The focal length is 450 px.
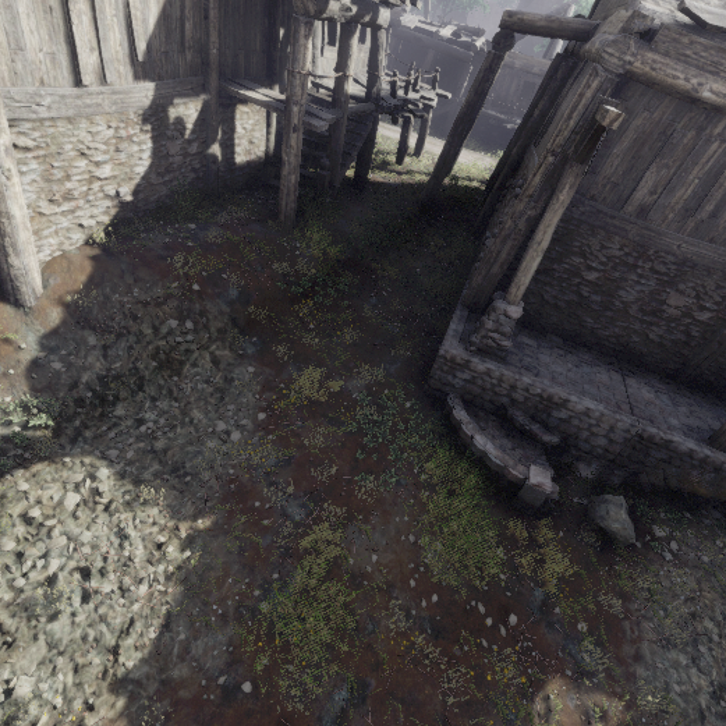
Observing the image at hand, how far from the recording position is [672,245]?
878 cm

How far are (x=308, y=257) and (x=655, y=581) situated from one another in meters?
9.57

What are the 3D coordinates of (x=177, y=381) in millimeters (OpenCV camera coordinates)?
(-3492, 322, 8473)

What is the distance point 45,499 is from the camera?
675 cm

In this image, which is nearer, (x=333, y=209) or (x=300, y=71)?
(x=300, y=71)

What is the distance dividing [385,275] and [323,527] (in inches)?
270

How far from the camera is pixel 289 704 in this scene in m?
5.83

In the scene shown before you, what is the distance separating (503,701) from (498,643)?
690 millimetres

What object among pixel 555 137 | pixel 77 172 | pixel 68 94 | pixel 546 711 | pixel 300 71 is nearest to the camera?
pixel 546 711

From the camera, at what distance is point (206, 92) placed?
9.74 metres

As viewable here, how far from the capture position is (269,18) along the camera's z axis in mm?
10611

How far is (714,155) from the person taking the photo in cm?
788

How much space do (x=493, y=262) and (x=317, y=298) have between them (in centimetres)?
406

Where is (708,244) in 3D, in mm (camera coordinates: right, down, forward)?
(6804, -2347, 8612)

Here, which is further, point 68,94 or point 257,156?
point 257,156

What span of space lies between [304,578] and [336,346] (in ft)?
16.3

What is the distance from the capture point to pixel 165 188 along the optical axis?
972cm

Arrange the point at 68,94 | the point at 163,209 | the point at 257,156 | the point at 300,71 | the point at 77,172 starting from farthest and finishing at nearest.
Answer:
the point at 257,156 → the point at 163,209 → the point at 300,71 → the point at 77,172 → the point at 68,94

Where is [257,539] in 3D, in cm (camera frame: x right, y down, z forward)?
(-162, 269, 695)

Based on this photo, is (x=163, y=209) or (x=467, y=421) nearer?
(x=467, y=421)

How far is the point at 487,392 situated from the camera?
908cm

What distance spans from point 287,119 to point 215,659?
9781 mm

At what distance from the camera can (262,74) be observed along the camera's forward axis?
36.7ft
